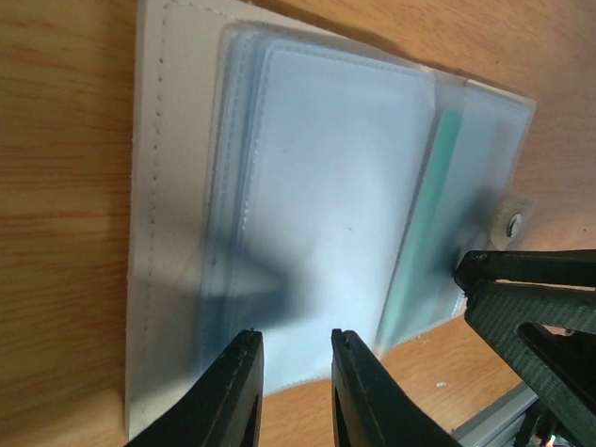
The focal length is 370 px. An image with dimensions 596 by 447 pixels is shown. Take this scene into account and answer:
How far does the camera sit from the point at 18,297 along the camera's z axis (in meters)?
0.068

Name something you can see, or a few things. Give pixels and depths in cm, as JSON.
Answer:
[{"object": "teal card", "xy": [426, 232], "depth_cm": 12.9}]

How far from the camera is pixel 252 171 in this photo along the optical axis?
0.256 feet

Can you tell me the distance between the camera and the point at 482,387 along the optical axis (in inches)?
10.22

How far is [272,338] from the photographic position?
100 mm

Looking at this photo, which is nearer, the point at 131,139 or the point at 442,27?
the point at 131,139

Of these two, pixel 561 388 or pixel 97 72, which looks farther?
pixel 561 388

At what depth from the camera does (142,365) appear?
3.33 inches

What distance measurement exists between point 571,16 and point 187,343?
0.194m

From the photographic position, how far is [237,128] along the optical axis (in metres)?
0.073

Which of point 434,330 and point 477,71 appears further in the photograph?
point 434,330

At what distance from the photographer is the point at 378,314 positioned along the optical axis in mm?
129

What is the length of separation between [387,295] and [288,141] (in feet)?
0.236

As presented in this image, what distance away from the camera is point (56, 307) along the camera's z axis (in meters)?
0.073

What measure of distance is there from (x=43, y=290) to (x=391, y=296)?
0.335 feet

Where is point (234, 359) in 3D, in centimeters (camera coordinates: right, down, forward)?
(-1.3, 2.8, 7.6)

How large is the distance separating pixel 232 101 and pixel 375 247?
0.208ft

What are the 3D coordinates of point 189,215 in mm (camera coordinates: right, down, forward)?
(-22, -2, 76)
